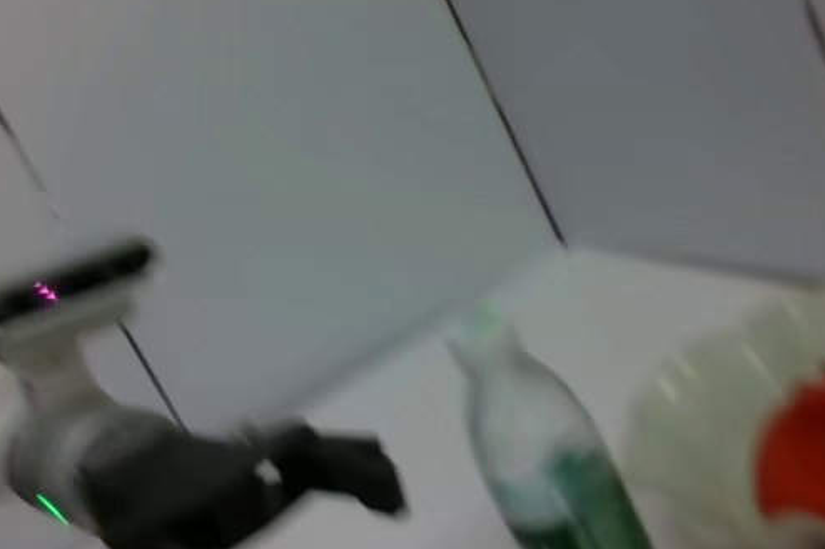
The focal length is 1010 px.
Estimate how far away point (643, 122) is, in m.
0.81
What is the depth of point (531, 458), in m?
0.47
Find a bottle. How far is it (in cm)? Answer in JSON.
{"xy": [540, 449], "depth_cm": 46.7}
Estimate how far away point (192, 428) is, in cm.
93.4
